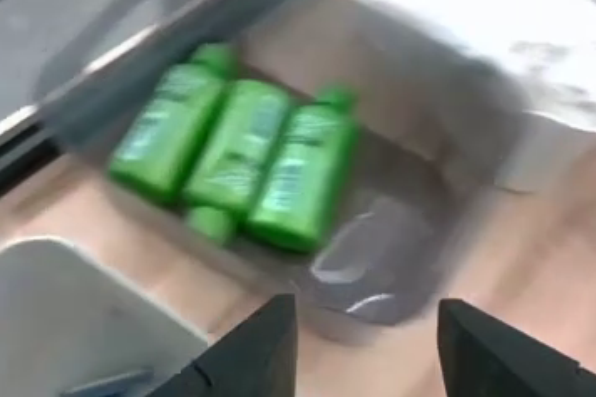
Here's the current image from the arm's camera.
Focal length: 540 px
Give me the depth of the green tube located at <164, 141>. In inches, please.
Looks like 11.1 in.
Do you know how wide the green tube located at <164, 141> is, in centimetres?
Probably around 3.5 cm.
